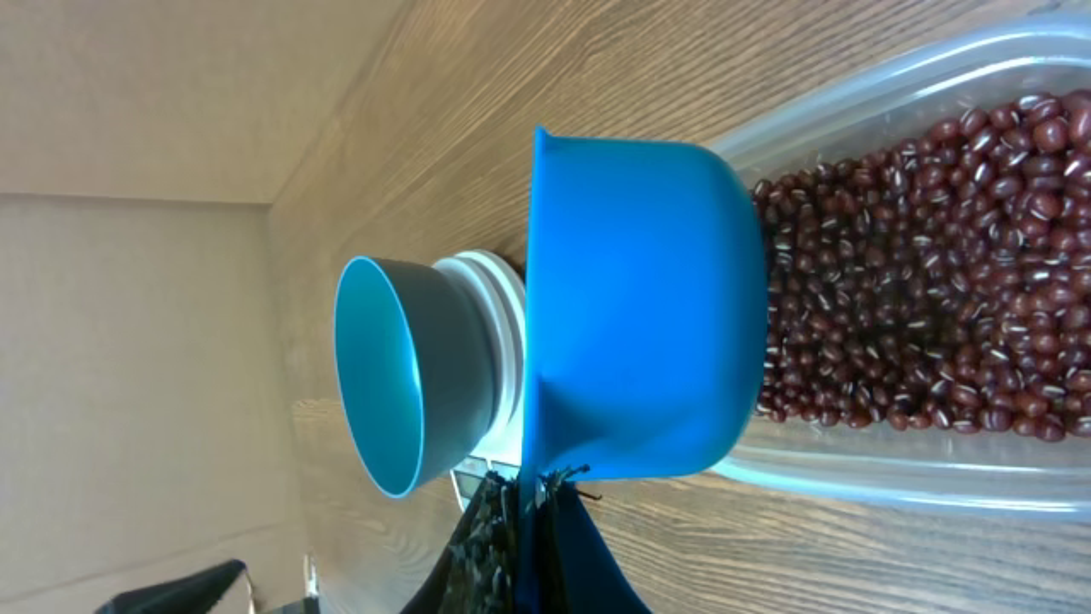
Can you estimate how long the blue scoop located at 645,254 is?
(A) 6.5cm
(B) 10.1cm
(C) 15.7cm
A
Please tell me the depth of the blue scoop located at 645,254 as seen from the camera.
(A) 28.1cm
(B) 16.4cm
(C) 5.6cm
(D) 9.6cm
D
